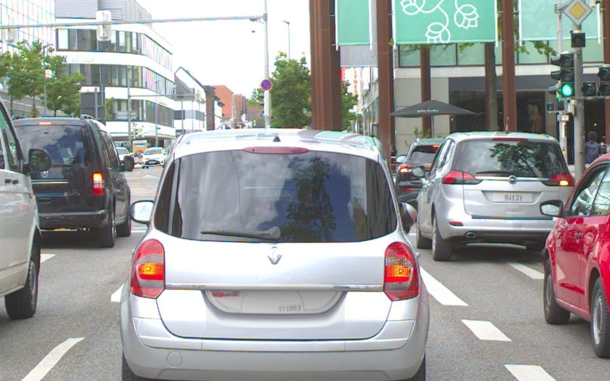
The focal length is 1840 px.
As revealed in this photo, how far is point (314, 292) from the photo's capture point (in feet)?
30.7

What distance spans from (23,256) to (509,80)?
188 feet

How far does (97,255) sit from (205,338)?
14.9 m

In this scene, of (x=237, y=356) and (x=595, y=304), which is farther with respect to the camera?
(x=595, y=304)

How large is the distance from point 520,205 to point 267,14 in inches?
1671

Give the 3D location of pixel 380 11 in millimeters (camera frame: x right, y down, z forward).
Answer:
(2625, -6209, 64126)

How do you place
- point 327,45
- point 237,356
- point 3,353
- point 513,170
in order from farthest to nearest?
point 327,45, point 513,170, point 3,353, point 237,356

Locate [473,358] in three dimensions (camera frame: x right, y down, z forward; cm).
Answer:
(117, 116, 1286)

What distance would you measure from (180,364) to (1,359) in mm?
3617

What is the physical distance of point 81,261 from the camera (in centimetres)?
2296

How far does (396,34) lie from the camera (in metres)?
79.8

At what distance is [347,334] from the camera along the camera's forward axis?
30.4 ft

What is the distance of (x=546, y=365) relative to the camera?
1257 cm

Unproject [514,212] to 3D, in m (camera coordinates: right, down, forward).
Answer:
(2.58, 0.27, 22.67)

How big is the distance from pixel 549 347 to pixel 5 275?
13.5 feet

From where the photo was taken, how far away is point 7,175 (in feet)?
43.9

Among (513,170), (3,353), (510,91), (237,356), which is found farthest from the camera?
(510,91)

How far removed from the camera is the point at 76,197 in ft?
83.2

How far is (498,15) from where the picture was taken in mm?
64183

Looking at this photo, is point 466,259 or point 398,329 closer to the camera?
point 398,329

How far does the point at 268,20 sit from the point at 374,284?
55.5 m

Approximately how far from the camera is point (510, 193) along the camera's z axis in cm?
2271

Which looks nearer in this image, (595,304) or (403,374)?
(403,374)
